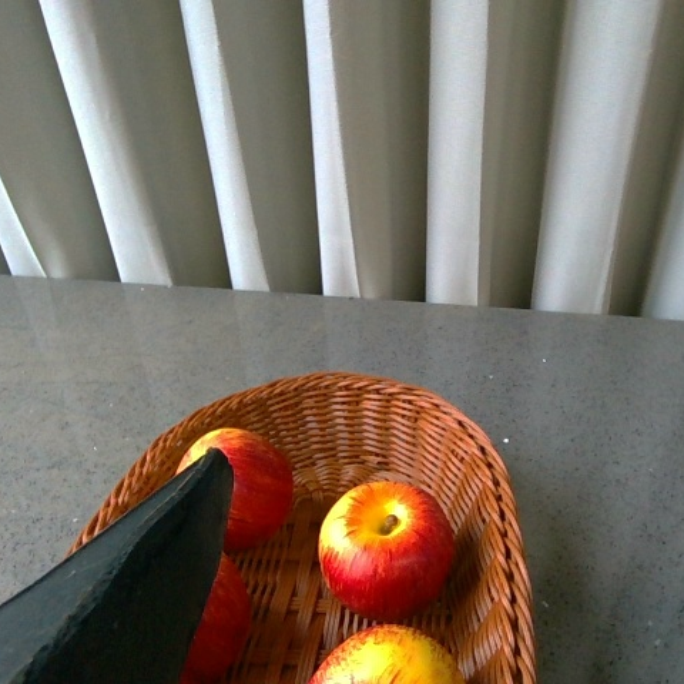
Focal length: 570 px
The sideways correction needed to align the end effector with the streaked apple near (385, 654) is 1.7 cm left.
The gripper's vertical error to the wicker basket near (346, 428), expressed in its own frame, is 19.9 cm down.
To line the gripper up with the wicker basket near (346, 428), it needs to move 5.3 cm left.
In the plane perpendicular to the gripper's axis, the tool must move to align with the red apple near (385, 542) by 1.9 cm left and 15.9 cm down.
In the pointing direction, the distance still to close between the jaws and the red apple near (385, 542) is 12.4 cm.
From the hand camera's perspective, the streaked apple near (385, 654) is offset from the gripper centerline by 15.1 cm down.
